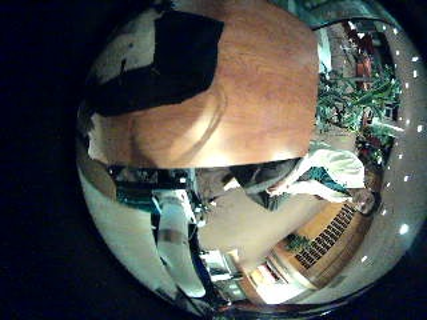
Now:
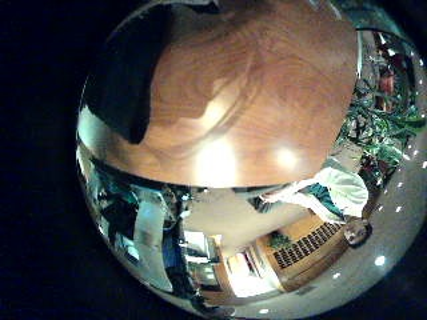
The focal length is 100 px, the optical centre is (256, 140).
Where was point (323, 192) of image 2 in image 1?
[322, 174]
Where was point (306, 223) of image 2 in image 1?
[319, 219]
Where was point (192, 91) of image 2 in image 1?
[219, 100]
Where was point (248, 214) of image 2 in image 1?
[260, 220]
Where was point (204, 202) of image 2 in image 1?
[215, 215]
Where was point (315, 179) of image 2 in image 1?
[310, 162]
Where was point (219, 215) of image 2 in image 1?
[232, 227]
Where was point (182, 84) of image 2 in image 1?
[212, 97]
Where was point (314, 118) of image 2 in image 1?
[290, 107]
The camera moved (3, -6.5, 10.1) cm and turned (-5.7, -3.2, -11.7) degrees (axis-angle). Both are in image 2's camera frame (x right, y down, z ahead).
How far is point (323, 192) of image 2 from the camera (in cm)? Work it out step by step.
In image 1: (322, 174)
Lens distortion: too large to triangulate
Depth by eye ≈ 56.0 cm
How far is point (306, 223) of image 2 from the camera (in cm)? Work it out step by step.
In image 1: (319, 219)
Lens distortion: too large to triangulate
Depth by eye ≈ 343.9 cm
